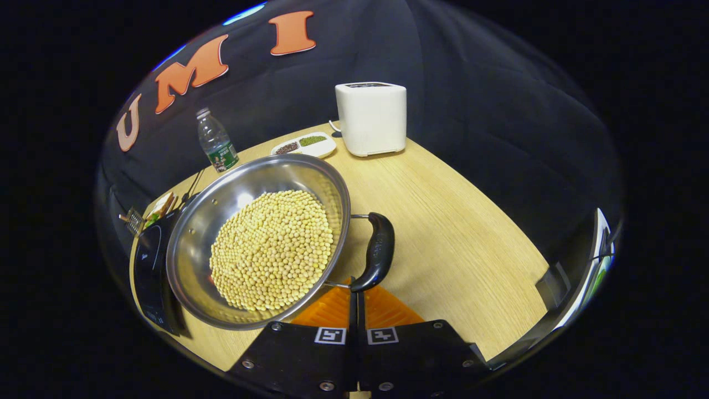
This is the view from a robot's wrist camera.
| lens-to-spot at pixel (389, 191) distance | 26 cm |
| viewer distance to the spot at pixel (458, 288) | 14 cm |
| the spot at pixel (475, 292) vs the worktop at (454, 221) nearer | the spot at pixel (475, 292) |
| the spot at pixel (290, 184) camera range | 26 cm |
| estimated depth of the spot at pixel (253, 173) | 25 cm |
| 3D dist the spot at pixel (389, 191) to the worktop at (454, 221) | 11 cm |
